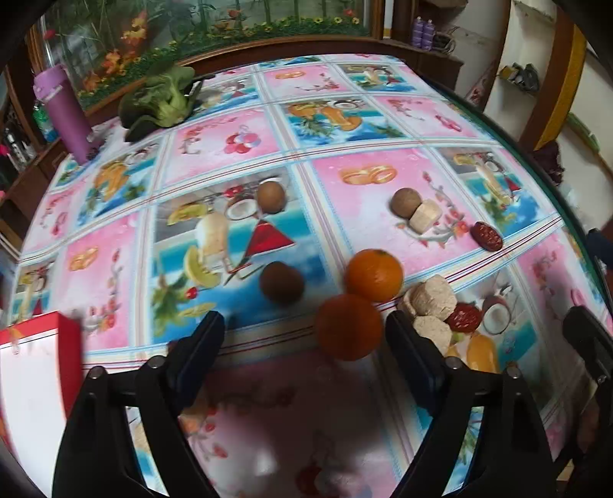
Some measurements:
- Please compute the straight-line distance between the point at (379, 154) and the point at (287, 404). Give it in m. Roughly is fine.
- Roughly 0.22 meters.
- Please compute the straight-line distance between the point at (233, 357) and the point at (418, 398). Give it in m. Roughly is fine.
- Roughly 0.10 meters.
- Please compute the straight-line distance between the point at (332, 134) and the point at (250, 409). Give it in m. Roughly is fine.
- Roughly 0.25 meters.
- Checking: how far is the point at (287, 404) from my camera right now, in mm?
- Roughly 106 millimeters.
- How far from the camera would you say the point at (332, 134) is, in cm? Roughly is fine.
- Roughly 23 centimeters.
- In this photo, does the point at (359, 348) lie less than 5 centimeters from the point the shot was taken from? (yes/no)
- No.
